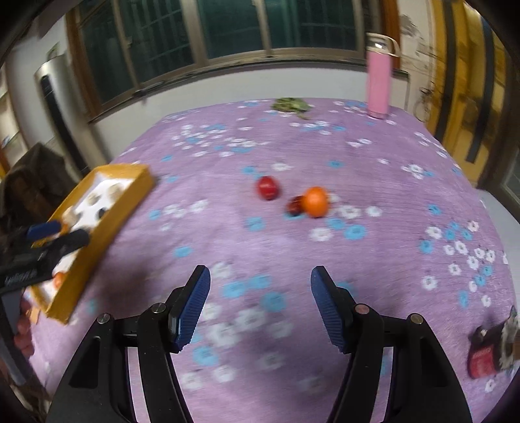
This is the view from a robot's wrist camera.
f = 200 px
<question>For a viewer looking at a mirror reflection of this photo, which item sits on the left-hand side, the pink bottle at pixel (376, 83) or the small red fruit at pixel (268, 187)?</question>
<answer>the pink bottle</answer>
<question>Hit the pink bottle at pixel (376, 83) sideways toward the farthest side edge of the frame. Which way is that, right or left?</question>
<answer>left</answer>
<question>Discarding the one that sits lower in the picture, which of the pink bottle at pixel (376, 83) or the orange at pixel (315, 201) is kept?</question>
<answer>the pink bottle</answer>
